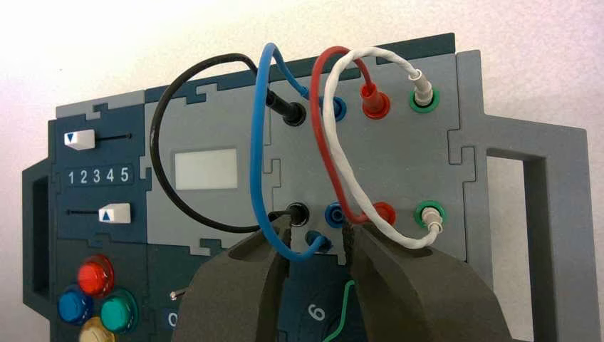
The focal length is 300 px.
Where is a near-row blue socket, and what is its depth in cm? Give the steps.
Location: (334, 222)
Edges: (330, 204), (338, 227)
Size in the image = √((338 − 330)² + (227 − 204)²) = 24 px
Real size ≈ 1.3 cm
Depth = focal length × real size ÷ size in the image = 300 × 1.3 ÷ 24 = 16.2 cm
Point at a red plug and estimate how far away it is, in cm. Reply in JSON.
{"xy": [376, 101], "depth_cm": 13.8}
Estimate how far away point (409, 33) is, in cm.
23.4
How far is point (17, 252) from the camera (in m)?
0.406
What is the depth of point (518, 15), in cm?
20.9
